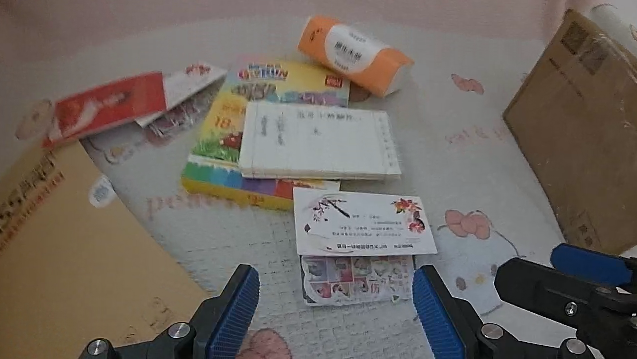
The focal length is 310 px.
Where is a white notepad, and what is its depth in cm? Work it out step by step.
Position in the image: (287, 140)
Edge pixels: (242, 139), (394, 142)
Apparent size = sqrt((394 - 242)^2 + (142 - 139)^2) = 152 px
Real size ≈ 13.4 cm
Depth = focal length * real size / apparent size = 310 * 13.4 / 152 = 27.3 cm
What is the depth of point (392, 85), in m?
0.30
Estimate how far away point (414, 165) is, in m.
0.30
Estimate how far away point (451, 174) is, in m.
0.31
